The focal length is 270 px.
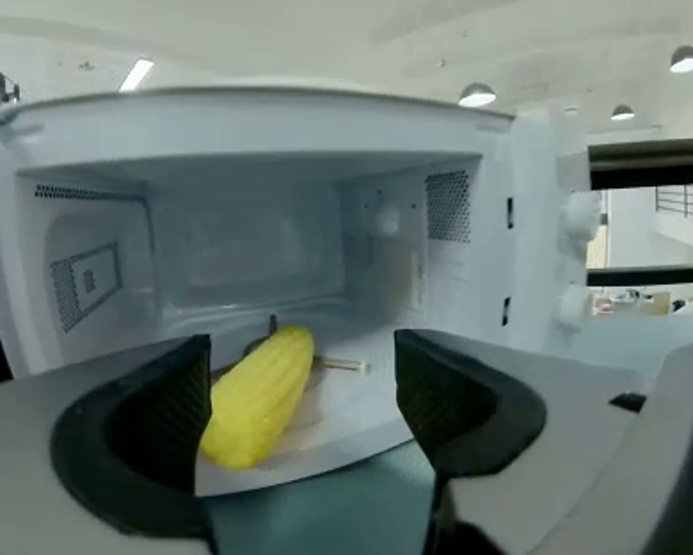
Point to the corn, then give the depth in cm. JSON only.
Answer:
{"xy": [258, 394], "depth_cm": 17.3}

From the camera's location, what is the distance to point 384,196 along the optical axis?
0.292 m

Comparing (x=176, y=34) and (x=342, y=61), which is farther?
(x=342, y=61)

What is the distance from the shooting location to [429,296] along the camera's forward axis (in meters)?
0.261

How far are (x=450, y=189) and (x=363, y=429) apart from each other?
20.1 centimetres

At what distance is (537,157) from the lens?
17.9cm

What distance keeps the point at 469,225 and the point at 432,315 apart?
9.8 centimetres

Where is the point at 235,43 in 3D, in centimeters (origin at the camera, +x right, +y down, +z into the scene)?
(-86.4, -187.3, 151.2)

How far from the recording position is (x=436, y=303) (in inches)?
10.01

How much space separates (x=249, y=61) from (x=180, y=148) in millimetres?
2468

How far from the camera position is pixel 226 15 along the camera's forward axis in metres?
1.347

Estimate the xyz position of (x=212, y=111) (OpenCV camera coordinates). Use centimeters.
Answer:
(-6.2, -7.6, 9.8)

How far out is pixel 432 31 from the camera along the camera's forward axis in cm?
297.3

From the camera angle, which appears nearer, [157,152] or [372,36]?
[157,152]

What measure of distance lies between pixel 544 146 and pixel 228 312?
41.2 centimetres

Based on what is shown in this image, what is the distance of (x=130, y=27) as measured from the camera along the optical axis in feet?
2.729

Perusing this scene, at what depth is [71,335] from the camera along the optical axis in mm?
117

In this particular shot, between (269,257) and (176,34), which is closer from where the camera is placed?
(269,257)
